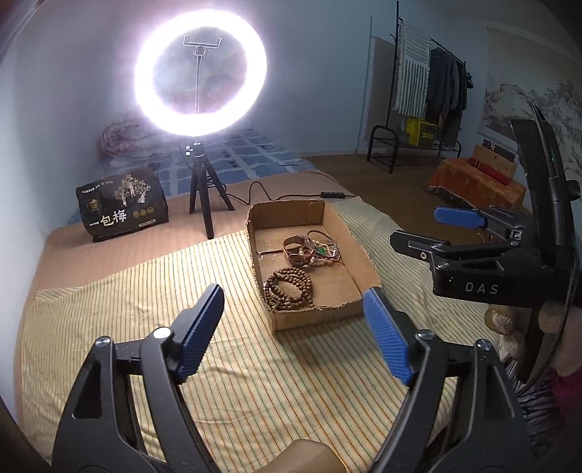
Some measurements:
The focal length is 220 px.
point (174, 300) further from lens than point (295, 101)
no

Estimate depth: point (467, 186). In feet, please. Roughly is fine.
4 ft

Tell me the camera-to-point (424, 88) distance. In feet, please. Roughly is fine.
5 ft

